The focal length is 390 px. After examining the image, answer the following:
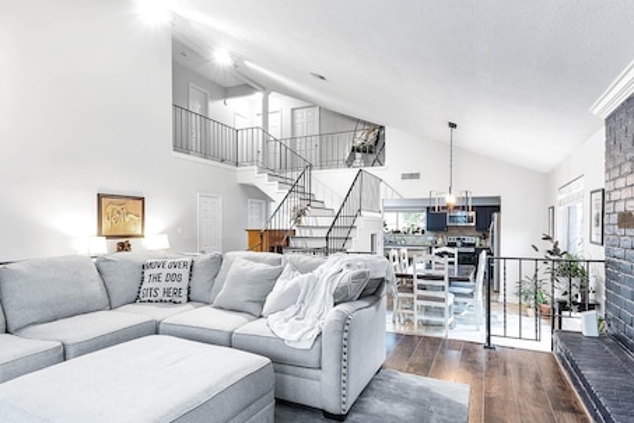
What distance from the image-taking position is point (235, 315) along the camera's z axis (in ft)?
9.96

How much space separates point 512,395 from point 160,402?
2.47 meters

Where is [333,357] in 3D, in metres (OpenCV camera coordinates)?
(0.10, 0.91, 2.41)

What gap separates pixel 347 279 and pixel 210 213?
5.35 m

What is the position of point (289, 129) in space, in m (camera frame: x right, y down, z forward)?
(-0.76, -2.14, 10.50)

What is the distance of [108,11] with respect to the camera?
5.67 m

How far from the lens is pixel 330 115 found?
10256mm

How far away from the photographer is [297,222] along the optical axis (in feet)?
24.5

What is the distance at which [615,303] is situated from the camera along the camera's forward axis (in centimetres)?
324

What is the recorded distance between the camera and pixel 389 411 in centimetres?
253

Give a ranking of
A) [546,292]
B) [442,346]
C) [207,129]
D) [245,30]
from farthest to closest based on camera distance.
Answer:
1. [207,129]
2. [546,292]
3. [245,30]
4. [442,346]

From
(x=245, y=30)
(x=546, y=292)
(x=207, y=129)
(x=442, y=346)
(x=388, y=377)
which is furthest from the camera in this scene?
(x=207, y=129)

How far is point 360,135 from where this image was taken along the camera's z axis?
9799mm

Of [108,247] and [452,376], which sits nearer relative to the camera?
[452,376]

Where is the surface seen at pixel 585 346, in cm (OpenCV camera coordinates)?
(206, 105, 307)

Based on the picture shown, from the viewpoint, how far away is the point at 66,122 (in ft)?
16.5

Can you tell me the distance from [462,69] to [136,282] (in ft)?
11.4

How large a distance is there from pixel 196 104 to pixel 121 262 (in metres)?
6.13

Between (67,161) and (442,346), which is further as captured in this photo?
(67,161)

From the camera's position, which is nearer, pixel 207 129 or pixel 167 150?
pixel 167 150

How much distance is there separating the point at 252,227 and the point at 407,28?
272 inches

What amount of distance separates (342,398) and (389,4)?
98.2 inches

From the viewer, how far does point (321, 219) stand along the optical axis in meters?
8.02
